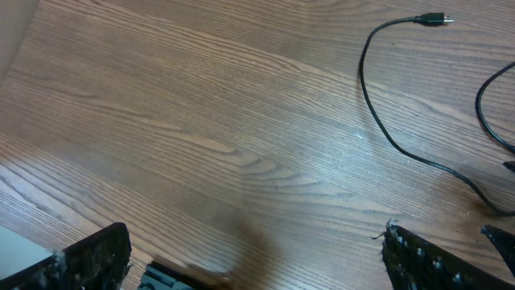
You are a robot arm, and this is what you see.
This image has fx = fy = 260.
Is the black plug at (433,19) less than 900 millimeters away from the gripper tips or not? Reply YES or NO. -> YES
